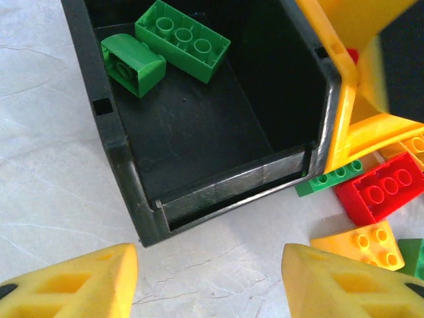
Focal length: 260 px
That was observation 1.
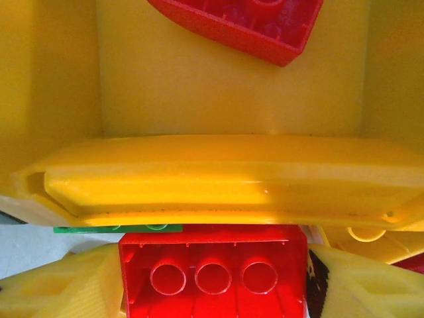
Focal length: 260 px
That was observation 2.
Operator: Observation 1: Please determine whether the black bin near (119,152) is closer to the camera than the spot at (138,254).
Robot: yes
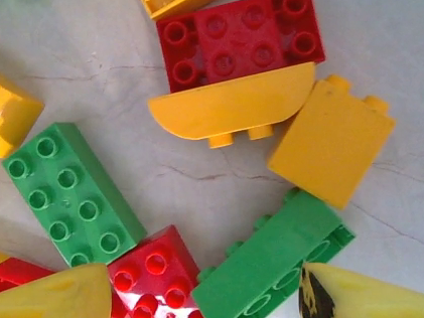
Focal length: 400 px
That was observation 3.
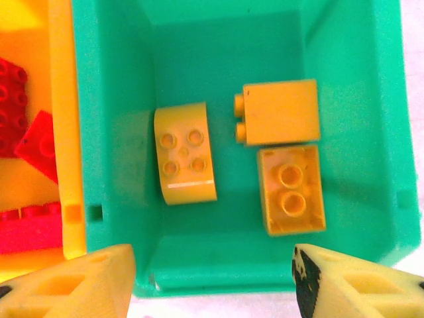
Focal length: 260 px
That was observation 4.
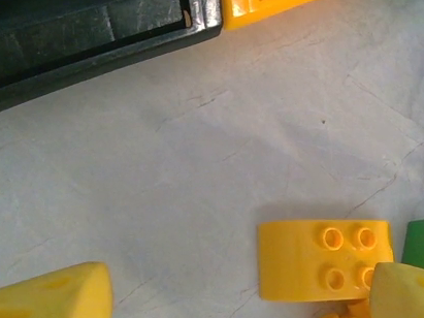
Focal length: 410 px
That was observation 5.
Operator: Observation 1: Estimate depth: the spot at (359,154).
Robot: around 6.9 inches
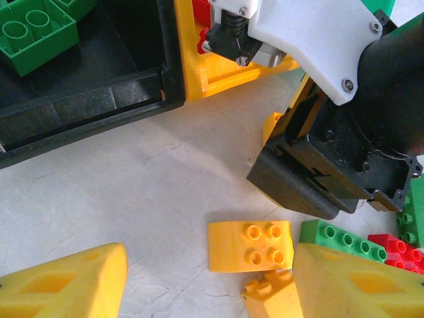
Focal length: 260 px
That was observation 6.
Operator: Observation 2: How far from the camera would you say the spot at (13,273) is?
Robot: around 4.7 inches
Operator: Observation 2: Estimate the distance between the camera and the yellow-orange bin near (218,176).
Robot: around 2.6 inches
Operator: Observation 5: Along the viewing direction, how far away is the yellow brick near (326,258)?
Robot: around 6.4 inches
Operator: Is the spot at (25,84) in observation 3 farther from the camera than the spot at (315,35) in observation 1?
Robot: yes
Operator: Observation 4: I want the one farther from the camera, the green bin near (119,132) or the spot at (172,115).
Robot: the spot at (172,115)
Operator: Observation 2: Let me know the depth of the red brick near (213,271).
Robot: around 3.4 inches
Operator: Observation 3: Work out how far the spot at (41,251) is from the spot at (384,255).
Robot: around 6.3 inches
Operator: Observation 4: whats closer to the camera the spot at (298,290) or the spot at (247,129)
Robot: the spot at (298,290)
